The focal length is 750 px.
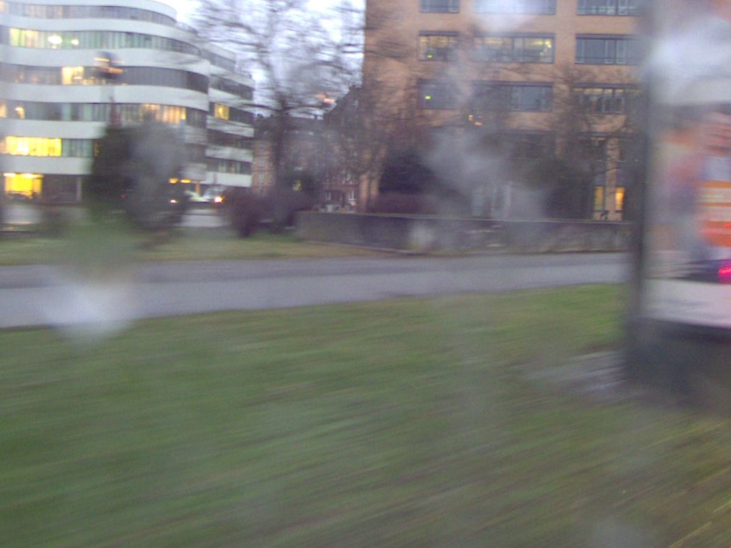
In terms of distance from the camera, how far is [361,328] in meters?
7.40

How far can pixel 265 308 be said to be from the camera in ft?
26.5

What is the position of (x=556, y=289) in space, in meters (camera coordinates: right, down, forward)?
(2.79, 0.20, 11.09)

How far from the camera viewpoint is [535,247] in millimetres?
20025

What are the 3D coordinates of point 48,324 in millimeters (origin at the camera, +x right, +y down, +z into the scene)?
(-2822, 429, 6623)

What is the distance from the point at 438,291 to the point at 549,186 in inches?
813

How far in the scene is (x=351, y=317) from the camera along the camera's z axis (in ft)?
25.9

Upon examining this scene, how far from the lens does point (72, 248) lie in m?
13.7

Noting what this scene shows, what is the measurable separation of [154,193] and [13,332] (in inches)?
491

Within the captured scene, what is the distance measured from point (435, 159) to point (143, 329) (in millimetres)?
21634

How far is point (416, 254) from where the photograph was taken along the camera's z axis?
55.3 ft

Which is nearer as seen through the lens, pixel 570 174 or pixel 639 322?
pixel 639 322

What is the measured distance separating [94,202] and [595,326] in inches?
538

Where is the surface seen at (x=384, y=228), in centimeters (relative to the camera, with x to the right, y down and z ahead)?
(44, -104, 1774)

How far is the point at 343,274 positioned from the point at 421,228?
546 cm

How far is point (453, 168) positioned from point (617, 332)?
21.3m

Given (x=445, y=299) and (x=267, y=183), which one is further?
(x=267, y=183)

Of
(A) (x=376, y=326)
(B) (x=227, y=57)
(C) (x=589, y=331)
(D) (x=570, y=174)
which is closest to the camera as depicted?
(A) (x=376, y=326)

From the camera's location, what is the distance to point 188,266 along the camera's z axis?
39.8ft

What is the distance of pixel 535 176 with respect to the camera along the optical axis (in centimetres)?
3033

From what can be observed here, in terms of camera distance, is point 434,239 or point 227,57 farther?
point 227,57

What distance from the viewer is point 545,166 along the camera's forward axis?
99.1 feet

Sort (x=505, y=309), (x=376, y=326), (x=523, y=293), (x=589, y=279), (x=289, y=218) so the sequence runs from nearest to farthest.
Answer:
(x=376, y=326), (x=505, y=309), (x=523, y=293), (x=589, y=279), (x=289, y=218)
